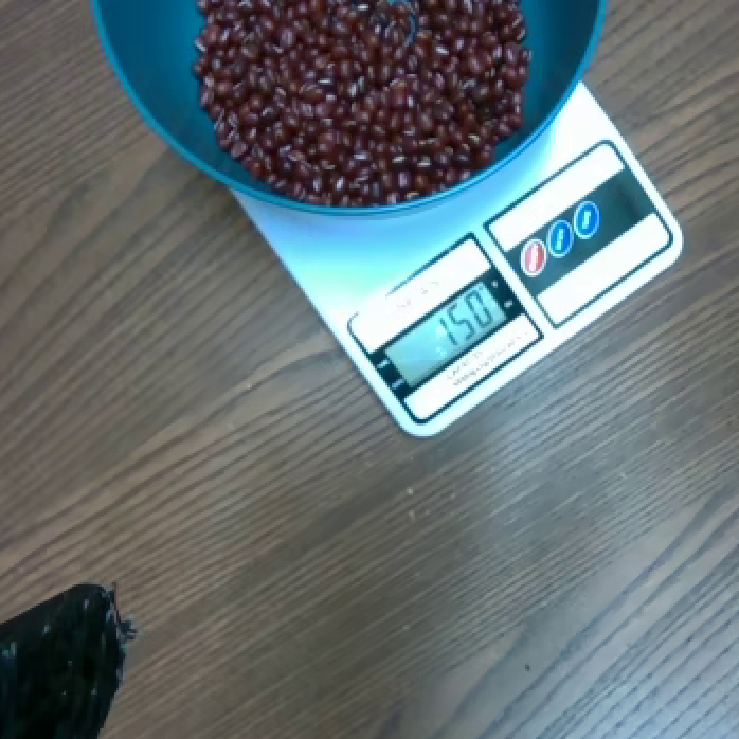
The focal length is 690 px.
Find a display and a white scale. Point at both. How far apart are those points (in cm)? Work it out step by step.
Display: pixel (445, 335), depth ≈ 30.2 cm
White scale: pixel (456, 286), depth ≈ 30.0 cm
Offset across the image ≈ 2.2 cm
Depth offset = 30.2 - 30.0 = 0.2 cm
Total distance = √(offset across the image² + depth offset²) = √(2.2² + 0.2²) = 2.2 cm
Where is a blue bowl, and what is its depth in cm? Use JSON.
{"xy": [164, 43], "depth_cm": 25.1}
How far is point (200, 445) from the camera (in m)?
0.315
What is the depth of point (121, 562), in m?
0.312
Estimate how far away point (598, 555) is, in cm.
31.7
